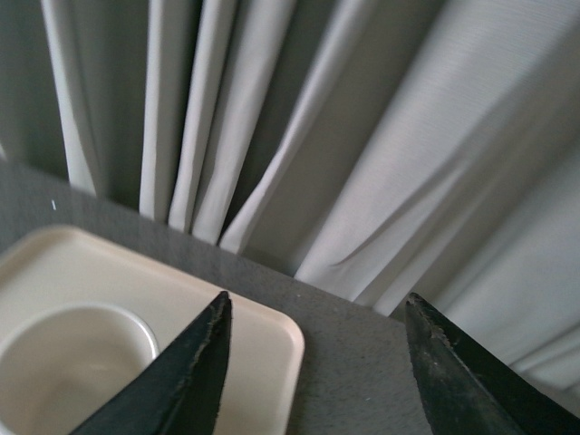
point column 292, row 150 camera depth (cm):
33.8
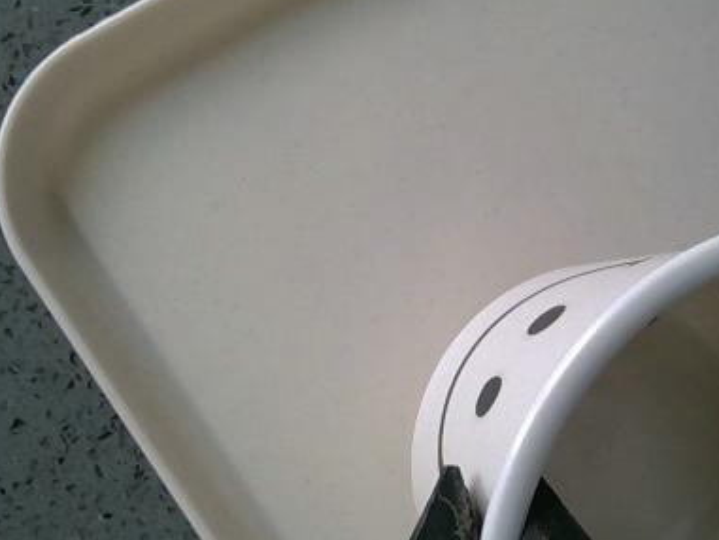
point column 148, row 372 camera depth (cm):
17.3
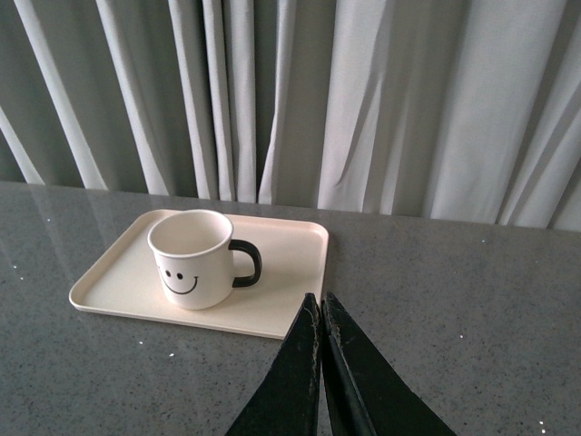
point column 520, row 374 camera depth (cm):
35.8
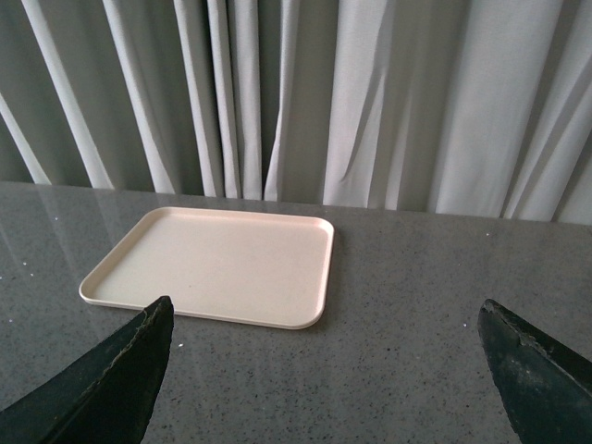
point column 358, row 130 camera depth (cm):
53.4
